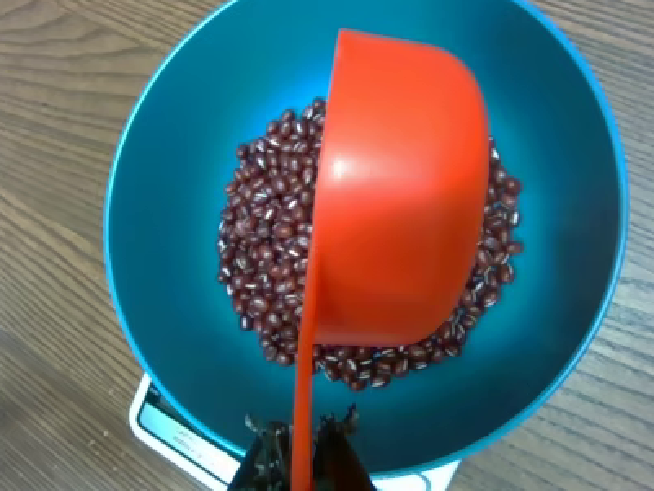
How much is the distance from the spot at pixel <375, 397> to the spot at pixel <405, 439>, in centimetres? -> 3.8 cm
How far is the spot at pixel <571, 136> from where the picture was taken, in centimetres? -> It's about 16.7 cm away.
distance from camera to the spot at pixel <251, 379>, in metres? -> Looks like 0.204 m.
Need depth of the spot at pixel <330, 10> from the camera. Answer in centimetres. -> Its depth is about 19.5 cm.
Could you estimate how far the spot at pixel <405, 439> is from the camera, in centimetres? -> I'd estimate 16.9 cm.
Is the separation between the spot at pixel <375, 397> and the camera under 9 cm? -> no
